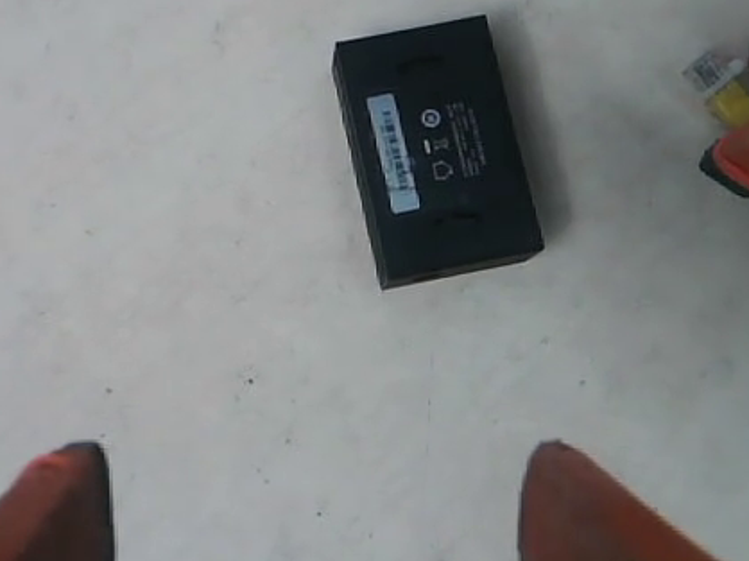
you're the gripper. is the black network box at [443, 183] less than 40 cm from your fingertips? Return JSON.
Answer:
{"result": true}
